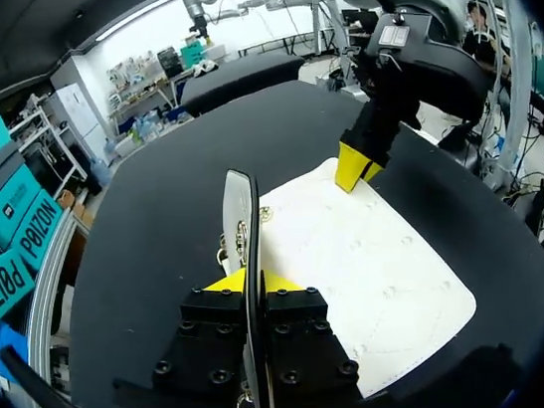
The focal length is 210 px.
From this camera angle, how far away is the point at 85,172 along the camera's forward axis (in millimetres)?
2468

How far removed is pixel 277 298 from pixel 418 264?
9.9 cm

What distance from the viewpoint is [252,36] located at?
142.78 inches

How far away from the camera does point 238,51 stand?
3776mm

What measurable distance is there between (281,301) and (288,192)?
130 millimetres

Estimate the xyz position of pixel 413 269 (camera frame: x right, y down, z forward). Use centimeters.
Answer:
(9.4, 4.3, 11.2)

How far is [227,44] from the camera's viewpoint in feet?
11.75

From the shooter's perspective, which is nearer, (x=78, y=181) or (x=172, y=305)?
(x=172, y=305)

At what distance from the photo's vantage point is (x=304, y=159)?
31.4cm

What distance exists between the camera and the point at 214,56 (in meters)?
3.51

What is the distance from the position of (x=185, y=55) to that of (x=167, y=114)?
1.42 meters

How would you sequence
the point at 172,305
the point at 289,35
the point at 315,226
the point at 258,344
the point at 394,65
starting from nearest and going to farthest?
the point at 258,344 → the point at 394,65 → the point at 315,226 → the point at 172,305 → the point at 289,35

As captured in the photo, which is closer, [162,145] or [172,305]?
[172,305]

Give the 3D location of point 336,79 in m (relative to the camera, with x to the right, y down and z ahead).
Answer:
(0.688, -1.259, 1.811)

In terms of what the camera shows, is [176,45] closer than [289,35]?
Yes

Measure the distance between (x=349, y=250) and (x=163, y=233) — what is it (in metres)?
0.27

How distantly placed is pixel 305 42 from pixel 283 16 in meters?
0.94

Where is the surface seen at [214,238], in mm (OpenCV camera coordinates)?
(-72, 44, 257)

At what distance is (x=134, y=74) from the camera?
3.38 metres

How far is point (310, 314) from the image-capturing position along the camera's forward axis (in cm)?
7.8

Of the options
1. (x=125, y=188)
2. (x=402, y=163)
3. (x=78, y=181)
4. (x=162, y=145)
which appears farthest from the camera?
(x=78, y=181)

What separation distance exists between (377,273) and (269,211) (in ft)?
0.36

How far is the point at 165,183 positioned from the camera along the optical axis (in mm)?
390
